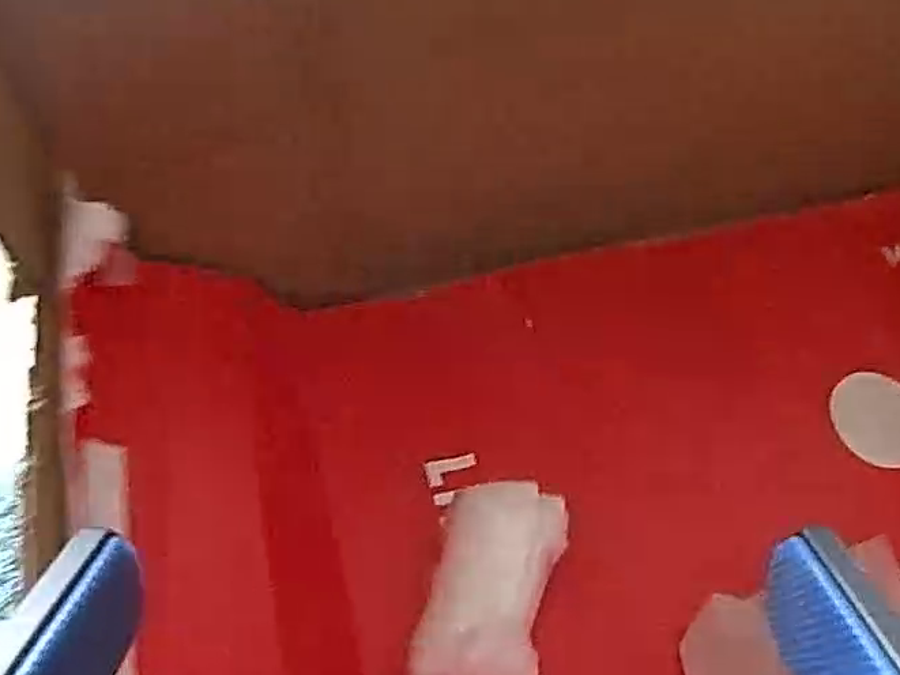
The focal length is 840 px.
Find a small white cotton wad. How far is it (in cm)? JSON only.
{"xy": [493, 608], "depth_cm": 20.0}
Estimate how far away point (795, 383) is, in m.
0.247
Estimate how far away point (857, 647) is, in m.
0.085
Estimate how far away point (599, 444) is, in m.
0.237
